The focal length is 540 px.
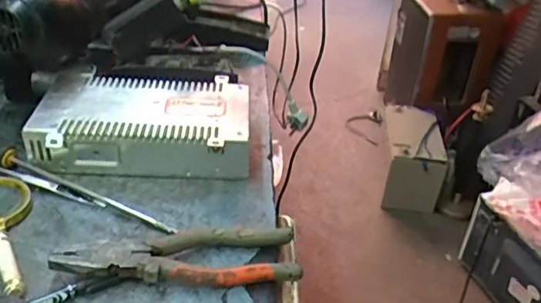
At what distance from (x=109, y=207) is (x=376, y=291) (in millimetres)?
1165

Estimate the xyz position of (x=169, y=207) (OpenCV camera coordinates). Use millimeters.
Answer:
(-95, 53, 515)

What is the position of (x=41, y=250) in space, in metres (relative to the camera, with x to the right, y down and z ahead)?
(-0.191, 0.083, 0.454)

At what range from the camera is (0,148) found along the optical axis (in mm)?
527

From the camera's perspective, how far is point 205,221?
0.499 meters

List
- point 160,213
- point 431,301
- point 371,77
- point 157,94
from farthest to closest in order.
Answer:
point 371,77 → point 431,301 → point 157,94 → point 160,213

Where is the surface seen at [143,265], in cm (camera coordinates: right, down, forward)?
(-9.9, 8.9, 42.4)

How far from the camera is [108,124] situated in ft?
1.744

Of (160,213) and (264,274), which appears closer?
(264,274)

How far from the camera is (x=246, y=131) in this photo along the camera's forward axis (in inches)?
20.87

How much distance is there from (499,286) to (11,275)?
4.213ft

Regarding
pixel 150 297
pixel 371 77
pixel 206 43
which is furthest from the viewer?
pixel 371 77

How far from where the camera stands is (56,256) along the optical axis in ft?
1.376

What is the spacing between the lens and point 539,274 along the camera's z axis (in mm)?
1280

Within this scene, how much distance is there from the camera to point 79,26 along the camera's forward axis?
0.604m

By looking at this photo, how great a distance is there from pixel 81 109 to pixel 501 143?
136.7 centimetres

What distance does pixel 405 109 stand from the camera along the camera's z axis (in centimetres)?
191.9

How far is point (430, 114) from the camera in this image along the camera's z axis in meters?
1.925

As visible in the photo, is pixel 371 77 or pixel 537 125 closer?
pixel 537 125

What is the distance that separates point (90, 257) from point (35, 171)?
146 mm

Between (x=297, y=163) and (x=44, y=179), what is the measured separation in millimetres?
1630

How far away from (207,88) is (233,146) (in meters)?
0.104
